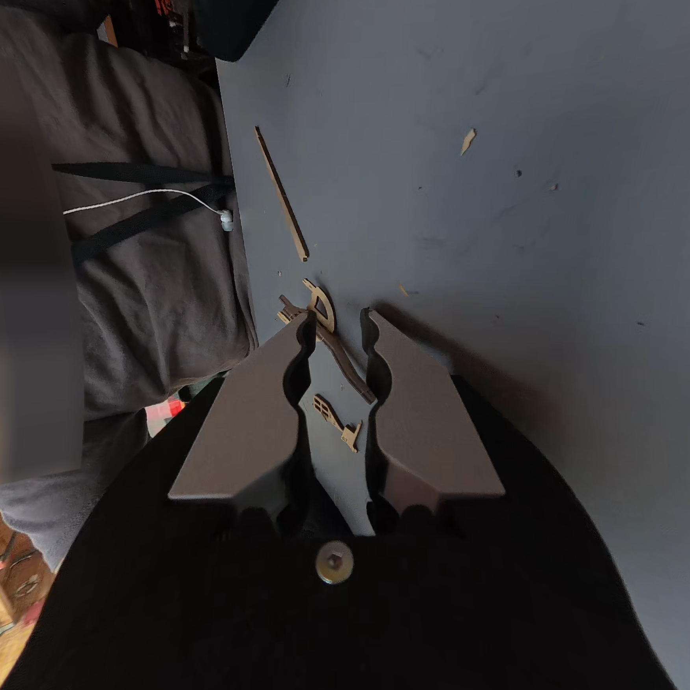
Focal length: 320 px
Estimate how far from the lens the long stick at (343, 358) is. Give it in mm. That's 175 millimeters.
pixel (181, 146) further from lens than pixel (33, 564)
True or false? False
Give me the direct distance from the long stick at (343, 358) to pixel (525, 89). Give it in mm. That's roughly 128 millimeters.
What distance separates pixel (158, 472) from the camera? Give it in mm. Approximately 68 millimeters.
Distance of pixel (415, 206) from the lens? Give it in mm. Looks like 116 millimeters.
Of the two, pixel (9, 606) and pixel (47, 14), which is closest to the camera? Pixel (47, 14), I think.
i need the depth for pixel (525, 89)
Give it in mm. Somewhere near 78 millimeters.
